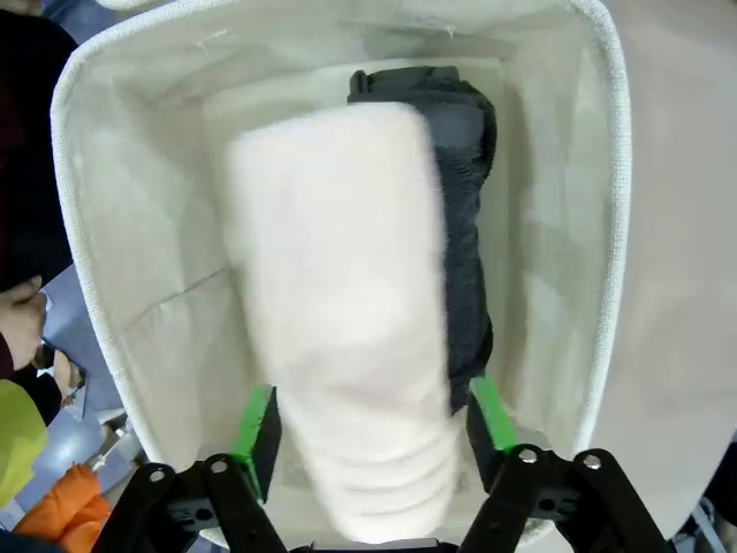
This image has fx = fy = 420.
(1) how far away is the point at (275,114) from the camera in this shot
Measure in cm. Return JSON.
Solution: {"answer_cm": 24.8}
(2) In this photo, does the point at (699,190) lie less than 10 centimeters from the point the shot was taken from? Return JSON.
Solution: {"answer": false}
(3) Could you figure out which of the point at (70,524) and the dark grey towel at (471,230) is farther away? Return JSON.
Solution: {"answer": "point at (70,524)"}
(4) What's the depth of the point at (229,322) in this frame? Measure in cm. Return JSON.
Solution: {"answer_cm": 27.7}
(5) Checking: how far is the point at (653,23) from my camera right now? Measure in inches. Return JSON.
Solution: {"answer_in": 8.1}
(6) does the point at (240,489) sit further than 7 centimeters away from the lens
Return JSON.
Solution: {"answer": true}
